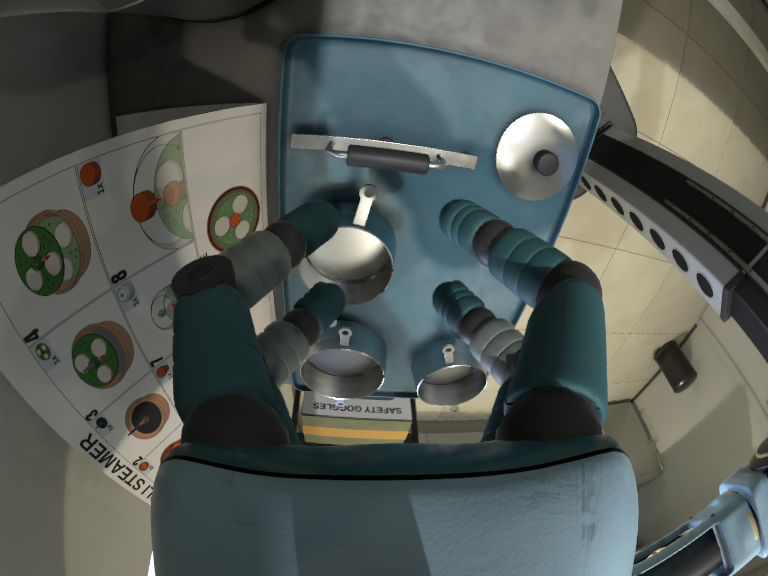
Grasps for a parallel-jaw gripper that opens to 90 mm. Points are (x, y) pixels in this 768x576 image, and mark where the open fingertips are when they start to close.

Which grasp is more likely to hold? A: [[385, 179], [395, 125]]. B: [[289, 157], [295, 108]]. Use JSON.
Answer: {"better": "A", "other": "off_balance"}

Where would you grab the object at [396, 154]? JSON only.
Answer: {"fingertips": [[383, 173], [390, 131]]}

